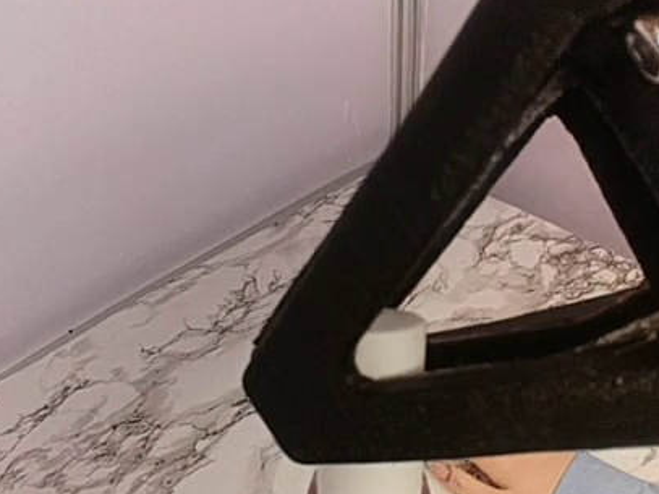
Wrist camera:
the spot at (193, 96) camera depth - 564 mm
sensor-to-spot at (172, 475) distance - 398 mm
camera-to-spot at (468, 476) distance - 365 mm
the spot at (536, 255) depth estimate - 598 mm
